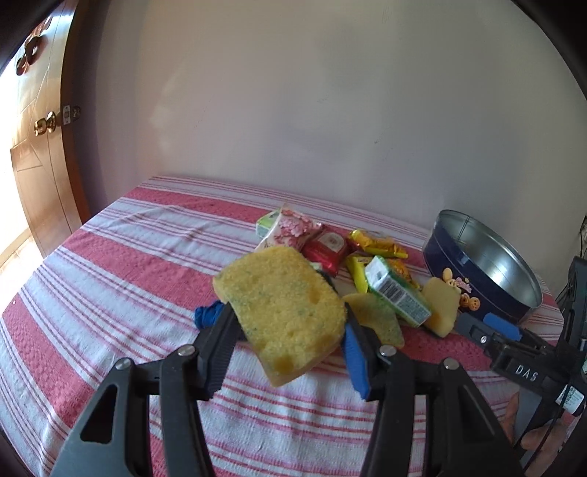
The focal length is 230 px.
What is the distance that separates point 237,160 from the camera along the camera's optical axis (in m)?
0.427

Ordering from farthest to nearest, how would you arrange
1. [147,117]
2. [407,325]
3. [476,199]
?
[147,117]
[476,199]
[407,325]

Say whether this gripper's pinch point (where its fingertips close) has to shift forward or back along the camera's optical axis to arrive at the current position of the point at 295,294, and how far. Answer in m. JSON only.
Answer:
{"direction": "back", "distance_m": 0.023}

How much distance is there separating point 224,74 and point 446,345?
0.555 metres

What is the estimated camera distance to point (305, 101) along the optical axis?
0.337 m

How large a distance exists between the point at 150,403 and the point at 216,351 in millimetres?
123

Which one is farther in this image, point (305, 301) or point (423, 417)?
point (423, 417)

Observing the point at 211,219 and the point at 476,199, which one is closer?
the point at 211,219

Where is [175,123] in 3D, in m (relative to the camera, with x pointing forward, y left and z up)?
(0.393, 0.248, 0.283)

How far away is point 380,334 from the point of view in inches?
6.91

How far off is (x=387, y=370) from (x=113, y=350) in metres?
0.211

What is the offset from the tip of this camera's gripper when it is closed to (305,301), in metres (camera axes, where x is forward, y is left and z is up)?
(-0.026, -0.009, 0.011)

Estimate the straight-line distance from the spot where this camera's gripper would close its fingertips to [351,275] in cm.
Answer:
15.5

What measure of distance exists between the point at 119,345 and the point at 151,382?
14.0 centimetres

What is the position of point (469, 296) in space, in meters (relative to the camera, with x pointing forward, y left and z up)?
(0.218, -0.236, -0.059)

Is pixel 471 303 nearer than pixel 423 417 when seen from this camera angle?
No

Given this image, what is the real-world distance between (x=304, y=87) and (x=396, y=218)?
0.317 meters

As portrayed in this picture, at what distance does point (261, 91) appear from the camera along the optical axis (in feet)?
1.102

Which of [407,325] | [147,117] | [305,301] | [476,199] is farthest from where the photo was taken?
[147,117]

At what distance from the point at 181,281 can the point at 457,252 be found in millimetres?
341

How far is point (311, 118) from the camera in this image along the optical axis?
0.354 meters

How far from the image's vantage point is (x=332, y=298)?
0.349 ft

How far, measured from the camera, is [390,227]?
38.6cm

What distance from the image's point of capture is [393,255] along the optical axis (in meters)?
0.268

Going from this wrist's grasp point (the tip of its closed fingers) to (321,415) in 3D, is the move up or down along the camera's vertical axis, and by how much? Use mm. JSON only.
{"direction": "down", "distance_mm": 89}

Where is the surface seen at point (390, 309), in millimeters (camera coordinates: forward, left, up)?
(199, -100, -57)

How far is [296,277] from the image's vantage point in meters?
0.113
